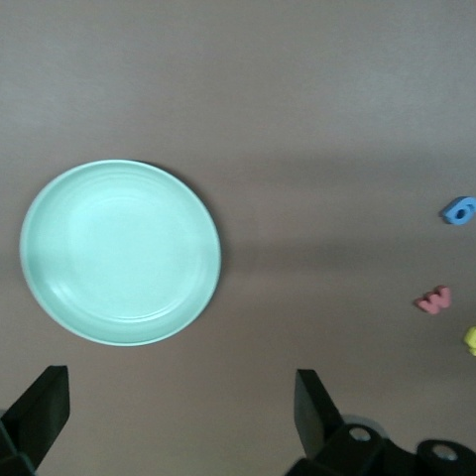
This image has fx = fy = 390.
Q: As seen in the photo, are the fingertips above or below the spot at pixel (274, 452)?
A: above
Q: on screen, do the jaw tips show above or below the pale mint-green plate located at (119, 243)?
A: below
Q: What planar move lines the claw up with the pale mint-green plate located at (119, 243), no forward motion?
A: left: 0.083 m / up: 0.039 m
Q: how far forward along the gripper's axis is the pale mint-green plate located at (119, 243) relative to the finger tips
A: 0.247 m
